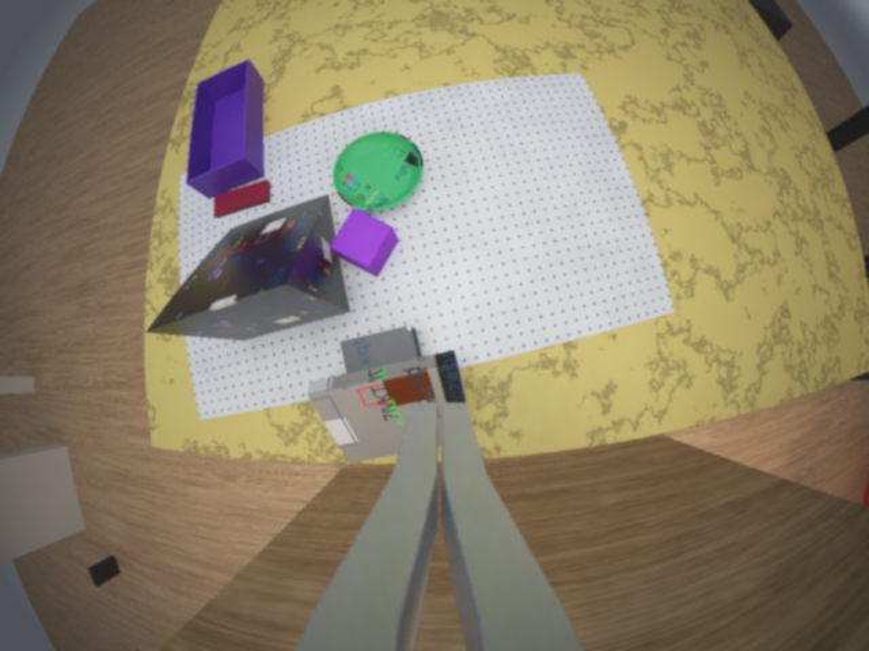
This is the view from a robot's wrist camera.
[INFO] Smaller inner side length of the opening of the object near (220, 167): 0.079 m
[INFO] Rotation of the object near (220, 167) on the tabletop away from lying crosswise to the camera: 78°
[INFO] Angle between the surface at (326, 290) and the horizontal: 90°
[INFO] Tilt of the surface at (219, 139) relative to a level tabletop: 2°
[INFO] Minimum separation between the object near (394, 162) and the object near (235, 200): 0.083 m
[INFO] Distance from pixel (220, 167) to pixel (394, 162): 0.200 m
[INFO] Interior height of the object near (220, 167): 0.049 m
